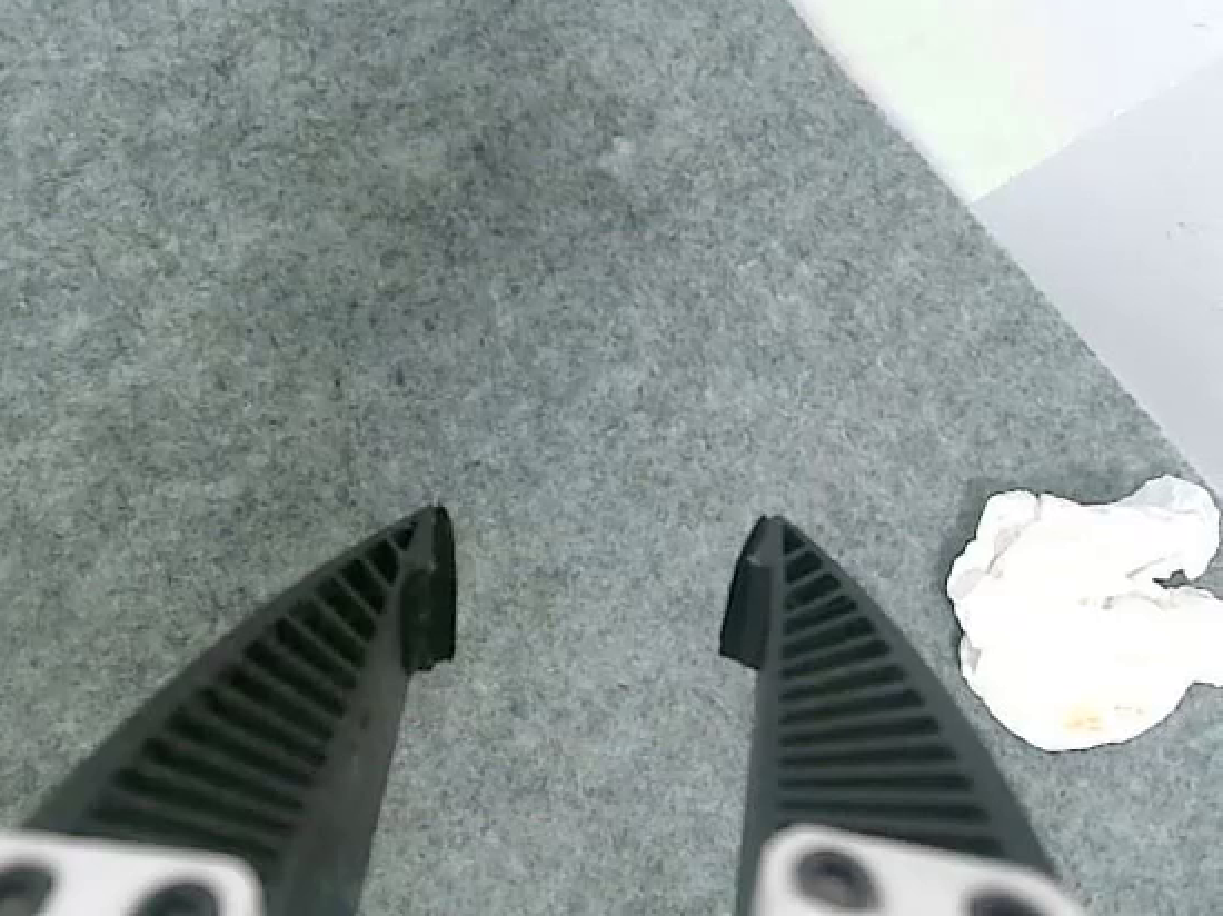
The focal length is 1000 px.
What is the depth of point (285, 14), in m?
0.265
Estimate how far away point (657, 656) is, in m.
0.252
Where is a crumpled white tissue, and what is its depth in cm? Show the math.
Location: (1086, 605)
Endpoints: (1078, 502), (1102, 744)
Size in pixels = √((1102 - 1078)² + (744 - 502)²) = 243 px
Physical size ≈ 6.3 cm
Depth = focal length · physical size / size in pixels = 1000 · 6.3 / 243 = 25.9 cm
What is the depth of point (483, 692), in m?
0.242
